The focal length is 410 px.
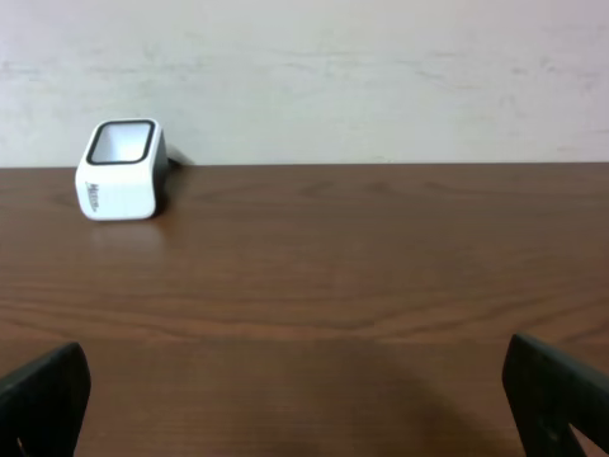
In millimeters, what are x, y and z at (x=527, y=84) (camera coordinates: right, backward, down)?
(290, -542, -188)

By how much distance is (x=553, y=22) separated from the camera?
19.82 inches

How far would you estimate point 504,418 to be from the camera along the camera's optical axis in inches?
10.38

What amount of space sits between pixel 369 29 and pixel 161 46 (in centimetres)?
26.5

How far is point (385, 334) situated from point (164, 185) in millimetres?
374

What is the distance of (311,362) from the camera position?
0.991 feet

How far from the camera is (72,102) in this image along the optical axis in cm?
55.8

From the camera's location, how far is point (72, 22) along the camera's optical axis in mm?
506

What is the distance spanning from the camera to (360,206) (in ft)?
1.655

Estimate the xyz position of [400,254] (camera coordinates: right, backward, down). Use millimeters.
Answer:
(96, -420, 26)

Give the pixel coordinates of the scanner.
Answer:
(121, 170)

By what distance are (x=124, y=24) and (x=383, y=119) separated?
357 millimetres

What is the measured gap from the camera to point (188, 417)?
0.265 m

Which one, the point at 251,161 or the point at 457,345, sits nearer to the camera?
the point at 457,345

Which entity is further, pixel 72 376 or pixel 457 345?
pixel 457 345

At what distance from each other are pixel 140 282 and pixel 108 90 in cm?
31.3

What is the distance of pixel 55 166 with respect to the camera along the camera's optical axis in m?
0.614

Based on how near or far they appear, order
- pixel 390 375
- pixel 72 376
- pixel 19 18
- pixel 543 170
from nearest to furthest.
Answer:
pixel 72 376 → pixel 390 375 → pixel 19 18 → pixel 543 170
